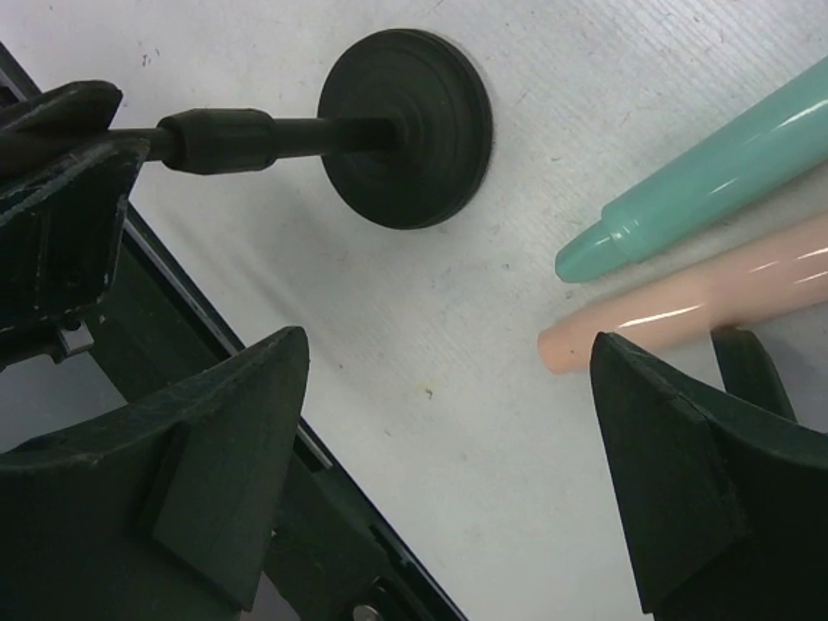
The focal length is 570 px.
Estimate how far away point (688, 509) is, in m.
0.088
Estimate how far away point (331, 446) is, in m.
0.414
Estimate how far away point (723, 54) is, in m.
0.245
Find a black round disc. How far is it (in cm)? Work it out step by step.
Position in the image: (402, 75)
Edges: (395, 31), (417, 227)
Apparent size = √((417 − 395)² + (227 − 31)²) = 197 px
Physical size ≈ 10.6 cm
Depth = focal length × physical size ÷ apparent size = 570 × 10.6 ÷ 197 = 30.7 cm
